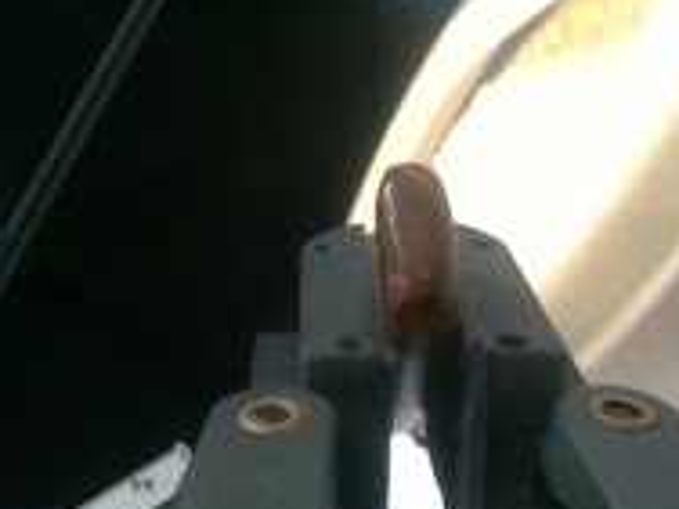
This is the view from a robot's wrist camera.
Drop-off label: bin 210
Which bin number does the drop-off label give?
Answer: Bin 210
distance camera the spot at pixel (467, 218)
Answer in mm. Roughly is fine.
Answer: ~261 mm
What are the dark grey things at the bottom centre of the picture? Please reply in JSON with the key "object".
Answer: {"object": "gripper jaws"}
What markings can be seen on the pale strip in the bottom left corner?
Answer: The pale strip has a few small dark marks on it.
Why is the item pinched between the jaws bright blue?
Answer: It isn't blue; the item between the jaws is reddish-brown.
